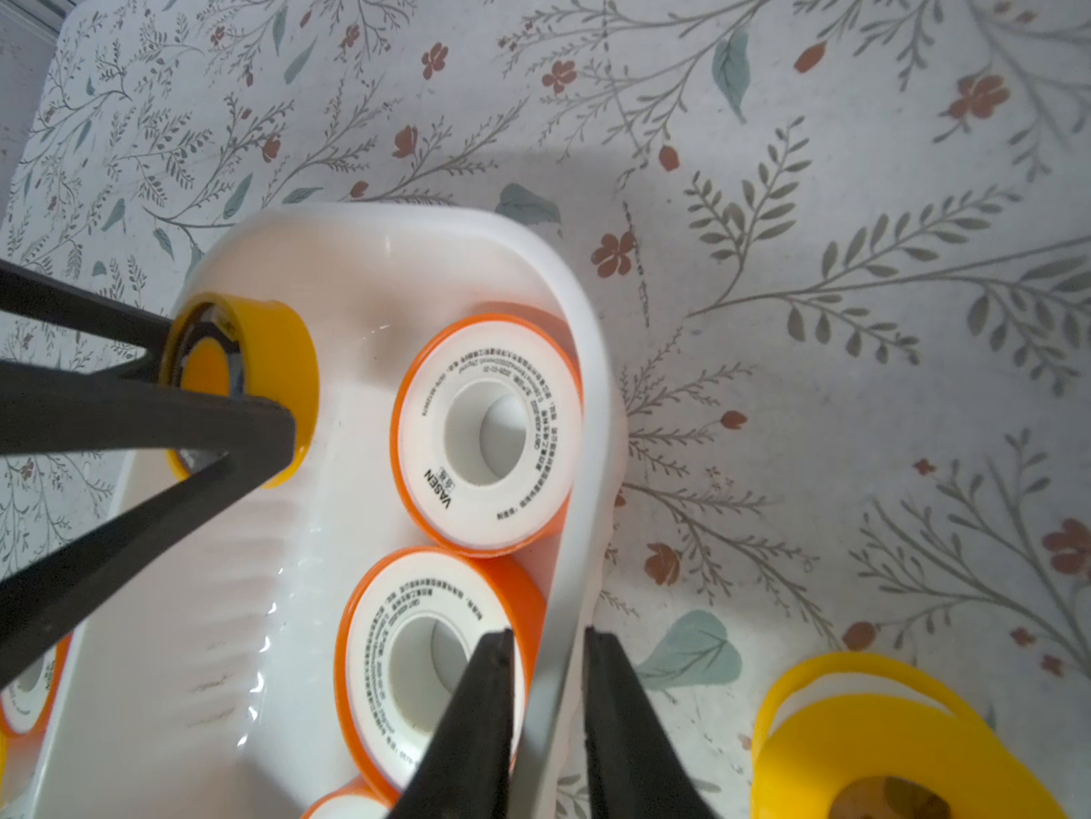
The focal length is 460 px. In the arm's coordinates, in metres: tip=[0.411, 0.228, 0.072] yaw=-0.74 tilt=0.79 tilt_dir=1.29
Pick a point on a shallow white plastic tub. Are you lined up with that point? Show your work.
Shallow white plastic tub: pixel (196, 726)
Where the gripper would land, going straight down: (549, 662)
Error right in the image ≈ -0.172 m
Error up in the image ≈ -0.050 m
Image right, in the arm's axes = (cos(yaw), sin(yaw)) = (cos(-0.74), sin(-0.74)) = (0.738, -0.674)
Image up, in the arm's axes = (-sin(yaw), cos(yaw)) = (0.674, 0.738)
Move = error right × image right + error up × image up = -0.172 × (0.738, -0.674) + (-0.050) × (0.674, 0.738) = (-0.161, 0.079) m
Target = tip + move = (0.411, 0.228) + (-0.161, 0.079) = (0.250, 0.307) m
Length of the move = √((-0.161)² + 0.079²) = 0.179 m
Lined up (within 0.02 m)? 0.179 ≥ 0.02, so no
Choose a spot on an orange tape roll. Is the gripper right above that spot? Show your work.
Orange tape roll: pixel (487, 419)
Where the gripper would land, going straight down: (549, 662)
Error right in the image ≈ -0.044 m
Error up in the image ≈ 0.059 m
Image right, in the arm's axes = (cos(yaw), sin(yaw)) = (cos(-0.74), sin(-0.74)) = (0.738, -0.674)
Image up, in the arm's axes = (-sin(yaw), cos(yaw)) = (0.674, 0.738)
Move = error right × image right + error up × image up = -0.044 × (0.738, -0.674) + 0.059 × (0.674, 0.738) = (0.007, 0.073) m
Target = tip + move = (0.411, 0.228) + (0.007, 0.073) = (0.418, 0.301) m
Length of the move = √(0.007² + 0.073²) = 0.073 m
Lined up (within 0.02 m)? 0.073 ≥ 0.02, so no
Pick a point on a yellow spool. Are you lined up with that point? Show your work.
Yellow spool: pixel (855, 738)
Where the gripper would land, going straight down: (549, 662)
Error right in the image ≈ 0.056 m
Error up in the image ≈ -0.015 m
Image right, in the arm's axes = (cos(yaw), sin(yaw)) = (cos(-0.74), sin(-0.74)) = (0.738, -0.674)
Image up, in the arm's axes = (-sin(yaw), cos(yaw)) = (0.674, 0.738)
Move = error right × image right + error up × image up = 0.056 × (0.738, -0.674) + (-0.015) × (0.674, 0.738) = (0.031, -0.049) m
Target = tip + move = (0.411, 0.228) + (0.031, -0.049) = (0.442, 0.179) m
Length of the move = √(0.031² + (-0.049)²) = 0.058 m
Lined up (within 0.02 m)? 0.058 ≥ 0.02, so no
